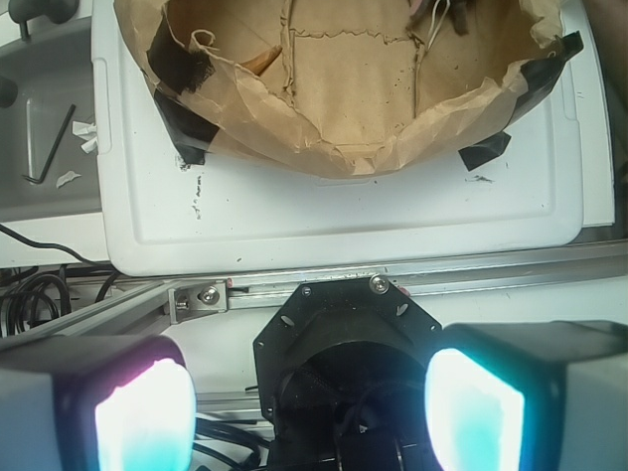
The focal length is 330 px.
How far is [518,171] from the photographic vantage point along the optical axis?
0.903 feet

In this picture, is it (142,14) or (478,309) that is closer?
(142,14)

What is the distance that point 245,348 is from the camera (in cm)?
26.7

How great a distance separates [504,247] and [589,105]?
15.5 cm

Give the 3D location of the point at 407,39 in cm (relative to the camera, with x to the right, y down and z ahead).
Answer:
(7.9, -16.5, 27.2)

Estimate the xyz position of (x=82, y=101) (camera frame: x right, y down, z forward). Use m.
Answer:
(-0.214, -0.125, 0.282)

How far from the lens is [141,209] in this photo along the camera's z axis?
274 millimetres

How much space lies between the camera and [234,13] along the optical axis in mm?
259

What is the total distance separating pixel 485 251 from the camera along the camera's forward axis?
27.3 centimetres

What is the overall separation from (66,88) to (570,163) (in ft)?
1.52

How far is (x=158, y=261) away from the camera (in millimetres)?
271

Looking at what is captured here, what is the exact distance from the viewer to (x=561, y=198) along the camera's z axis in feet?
0.90

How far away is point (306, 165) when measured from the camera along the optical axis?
0.556 feet

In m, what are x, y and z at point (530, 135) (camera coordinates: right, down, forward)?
(0.185, -0.085, 0.277)

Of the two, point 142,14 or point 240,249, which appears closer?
point 142,14

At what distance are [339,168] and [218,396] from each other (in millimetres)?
220

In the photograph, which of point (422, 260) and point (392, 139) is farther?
point (422, 260)

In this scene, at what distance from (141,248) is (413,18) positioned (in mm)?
291

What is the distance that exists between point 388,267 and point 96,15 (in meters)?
0.36

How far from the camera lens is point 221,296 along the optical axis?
0.877 ft

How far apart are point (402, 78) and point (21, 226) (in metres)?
0.37
